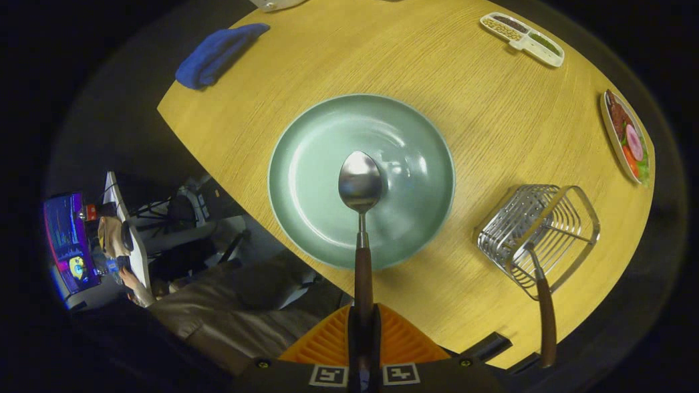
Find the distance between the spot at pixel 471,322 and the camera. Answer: 8.3 in
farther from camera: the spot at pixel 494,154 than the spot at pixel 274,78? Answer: no
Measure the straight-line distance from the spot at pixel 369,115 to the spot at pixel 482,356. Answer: 16.6 in
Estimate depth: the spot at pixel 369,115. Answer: 9.3 in
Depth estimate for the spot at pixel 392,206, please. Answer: 9.3 in
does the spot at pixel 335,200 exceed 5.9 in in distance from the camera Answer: yes
